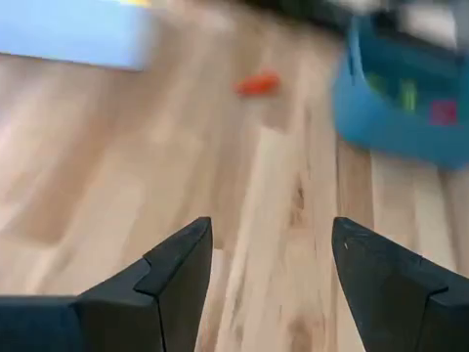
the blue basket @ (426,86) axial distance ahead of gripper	340 mm
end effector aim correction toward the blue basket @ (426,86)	228 mm right; 28 mm up
